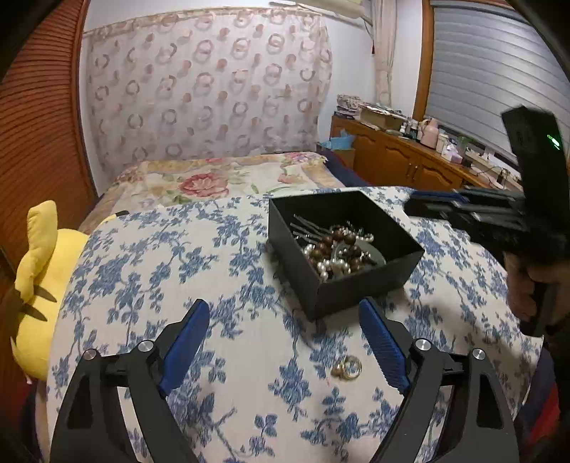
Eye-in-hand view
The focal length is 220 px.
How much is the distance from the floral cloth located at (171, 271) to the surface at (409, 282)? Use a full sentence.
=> The surface at (409, 282) lies at a distance from the floral cloth located at (171, 271) of about 27.9 centimetres.
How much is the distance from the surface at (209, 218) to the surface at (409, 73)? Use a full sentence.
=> The surface at (409, 73) lies at a distance from the surface at (209, 218) of about 226.0 centimetres.
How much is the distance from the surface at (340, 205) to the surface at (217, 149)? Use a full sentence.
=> The surface at (217, 149) lies at a distance from the surface at (340, 205) of about 193.2 centimetres.
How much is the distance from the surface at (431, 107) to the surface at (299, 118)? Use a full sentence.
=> The surface at (299, 118) lies at a distance from the surface at (431, 107) of about 129.2 centimetres.
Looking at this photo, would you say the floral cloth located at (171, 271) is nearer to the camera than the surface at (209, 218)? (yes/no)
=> yes
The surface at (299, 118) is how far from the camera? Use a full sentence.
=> The surface at (299, 118) appears at a camera distance of 190.7 centimetres.
